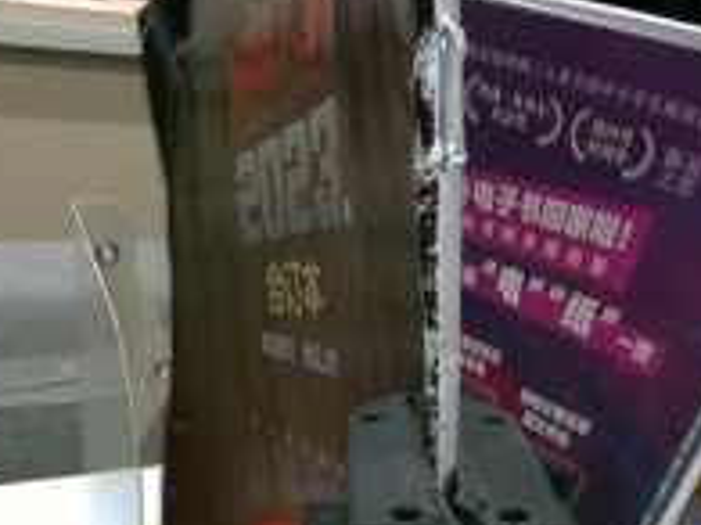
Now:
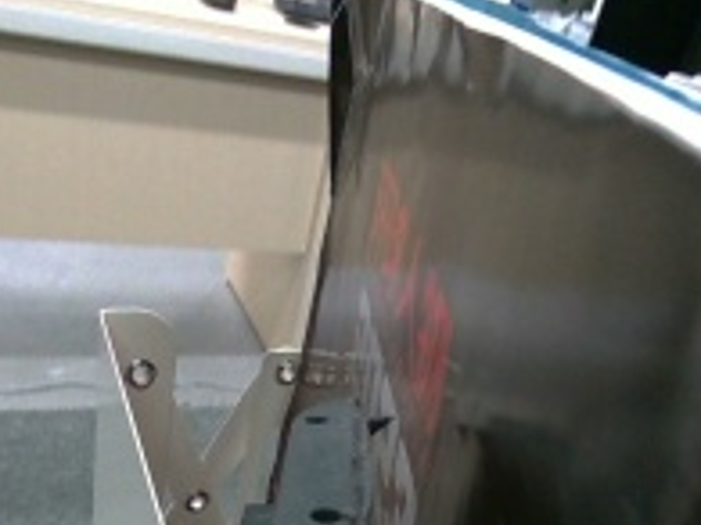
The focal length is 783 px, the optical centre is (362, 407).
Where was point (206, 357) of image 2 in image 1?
hidden
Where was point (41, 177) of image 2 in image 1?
[40, 180]
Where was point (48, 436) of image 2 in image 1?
[63, 427]
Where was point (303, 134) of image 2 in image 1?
hidden
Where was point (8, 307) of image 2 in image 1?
[19, 311]
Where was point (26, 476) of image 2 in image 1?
[44, 463]
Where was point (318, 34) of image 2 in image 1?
hidden
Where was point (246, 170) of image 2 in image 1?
hidden
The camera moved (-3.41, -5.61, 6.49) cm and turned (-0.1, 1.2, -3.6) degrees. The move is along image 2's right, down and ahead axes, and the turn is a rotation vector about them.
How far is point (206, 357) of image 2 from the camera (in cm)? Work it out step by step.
Same point in image 1: hidden, so can't triangulate
Depth ≈ 182.5 cm
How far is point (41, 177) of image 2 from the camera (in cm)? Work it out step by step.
Same point in image 1: (40, 180)
Lens distortion: small
Corrected for the turn = (40, 180) rotated by (0.1, -1.2, 3.6) degrees = (36, 156)
Disparity in y = 156 - 177 = -21 px
Pixels from centre = 156 - 407 = -251 px
Depth = (focal length * move down - pixels from centre * move ahead) / disparity = (783 * (-5.61) - (-251) * 6.49) / (-21) = (-4392.63 - (-1628.99)) / (-21) = -2763.64 / (-21) = 131.6 cm
